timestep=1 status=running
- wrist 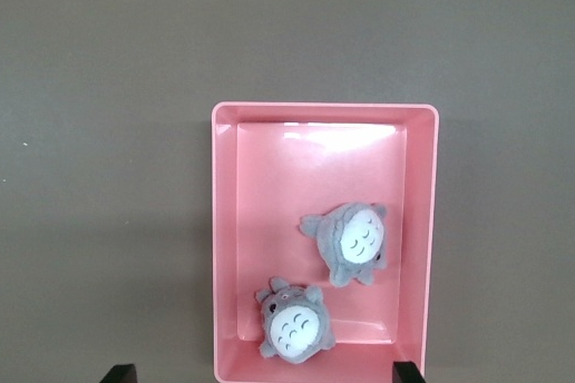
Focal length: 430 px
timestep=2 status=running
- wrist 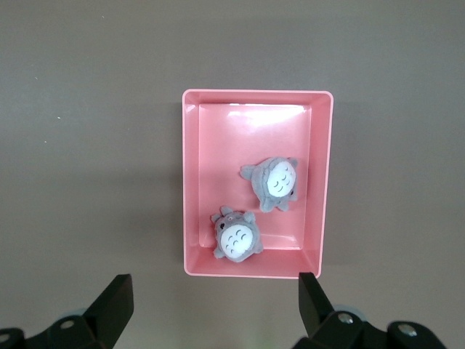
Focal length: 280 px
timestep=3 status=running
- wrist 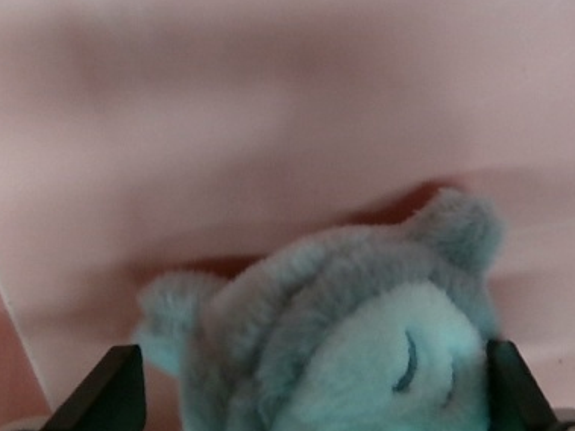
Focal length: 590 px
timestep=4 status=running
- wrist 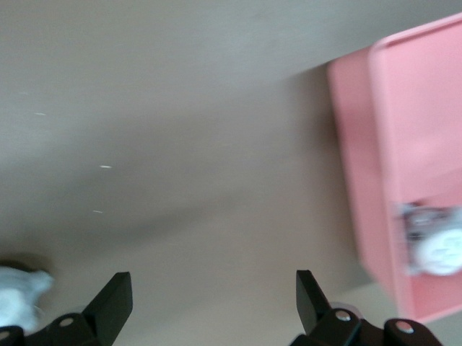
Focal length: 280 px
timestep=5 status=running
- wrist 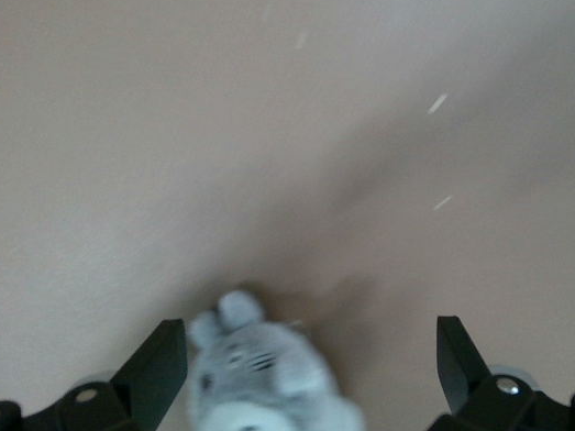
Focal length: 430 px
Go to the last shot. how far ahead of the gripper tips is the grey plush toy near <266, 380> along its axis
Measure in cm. 5
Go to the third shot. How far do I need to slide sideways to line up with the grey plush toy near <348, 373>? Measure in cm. right by 1
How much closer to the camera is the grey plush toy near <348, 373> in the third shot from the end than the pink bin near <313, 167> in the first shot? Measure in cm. 43
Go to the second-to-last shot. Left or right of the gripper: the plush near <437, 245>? right
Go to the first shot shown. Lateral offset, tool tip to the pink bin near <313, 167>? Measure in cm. right by 4
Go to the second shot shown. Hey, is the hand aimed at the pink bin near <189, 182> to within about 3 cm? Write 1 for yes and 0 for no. 0
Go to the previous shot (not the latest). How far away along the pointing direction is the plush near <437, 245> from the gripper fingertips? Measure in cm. 17
